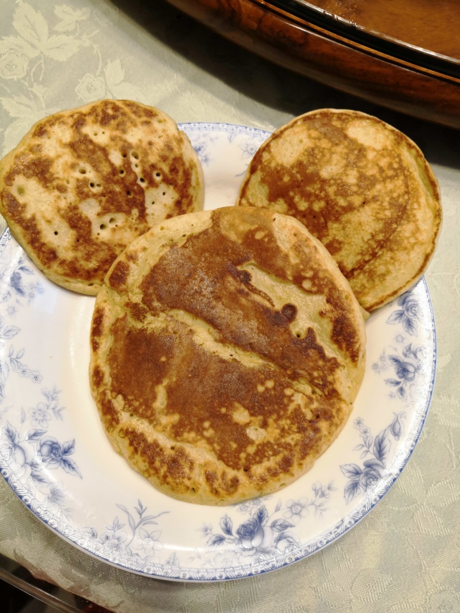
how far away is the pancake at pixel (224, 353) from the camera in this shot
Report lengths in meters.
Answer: 0.362 m
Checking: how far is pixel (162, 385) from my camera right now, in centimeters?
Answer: 36.3 cm
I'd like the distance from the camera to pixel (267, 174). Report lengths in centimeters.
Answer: 37.8 cm
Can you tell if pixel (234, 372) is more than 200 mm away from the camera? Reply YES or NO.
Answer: YES
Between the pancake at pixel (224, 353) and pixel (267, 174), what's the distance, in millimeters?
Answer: 113 mm
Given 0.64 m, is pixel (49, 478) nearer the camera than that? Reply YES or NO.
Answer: YES
